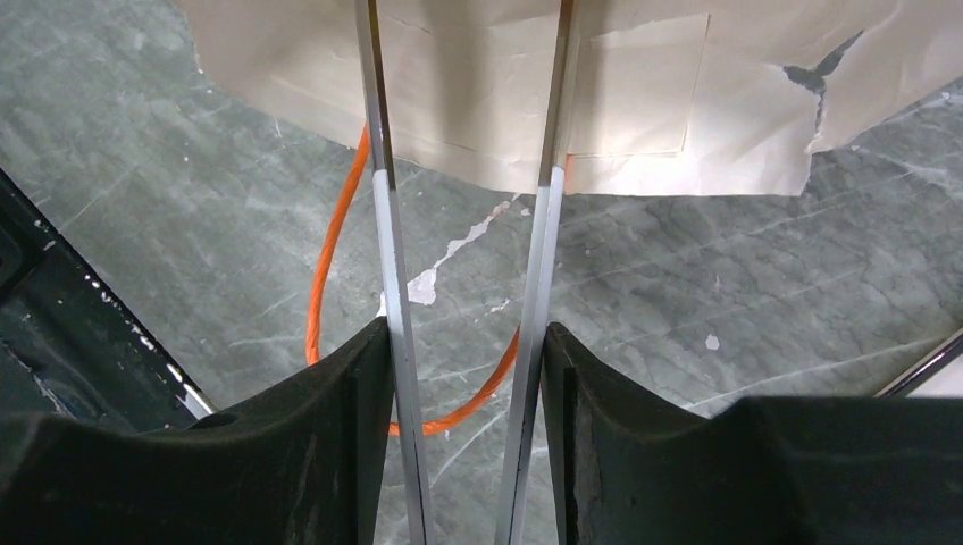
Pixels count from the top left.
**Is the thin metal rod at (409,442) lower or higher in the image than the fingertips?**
lower

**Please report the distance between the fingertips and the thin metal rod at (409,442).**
1.4 inches

